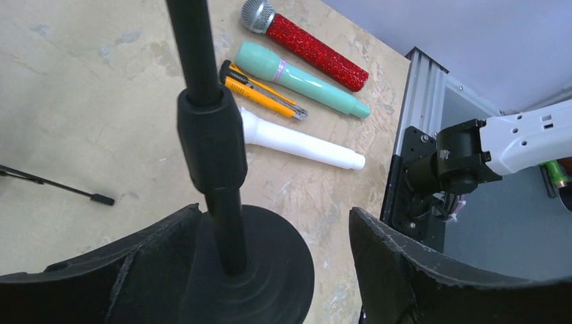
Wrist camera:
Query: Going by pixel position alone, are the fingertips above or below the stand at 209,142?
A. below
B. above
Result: A
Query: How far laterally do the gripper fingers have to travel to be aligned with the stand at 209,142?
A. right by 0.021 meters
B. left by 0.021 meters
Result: B
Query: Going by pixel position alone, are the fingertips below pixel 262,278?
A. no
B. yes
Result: A
